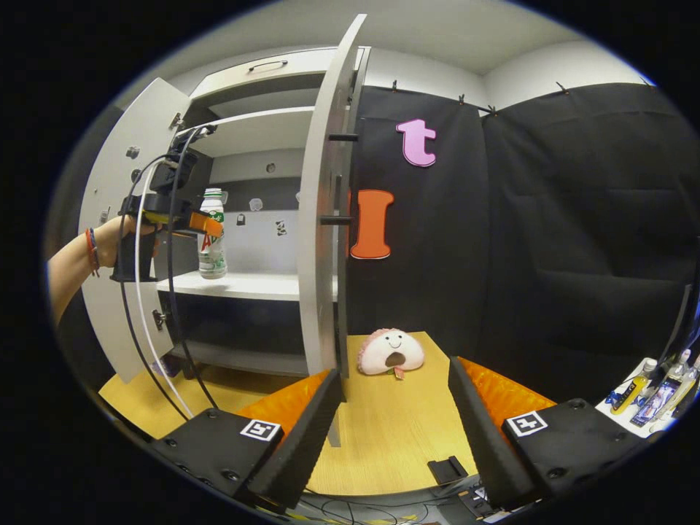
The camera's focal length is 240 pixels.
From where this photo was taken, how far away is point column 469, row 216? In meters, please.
0.938
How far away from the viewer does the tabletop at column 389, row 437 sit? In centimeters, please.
38.4
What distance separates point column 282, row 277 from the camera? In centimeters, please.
63.0
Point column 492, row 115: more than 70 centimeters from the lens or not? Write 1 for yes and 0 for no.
1
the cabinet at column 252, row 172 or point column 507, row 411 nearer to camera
point column 507, row 411
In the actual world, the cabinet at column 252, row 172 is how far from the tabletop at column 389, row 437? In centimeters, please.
94.8
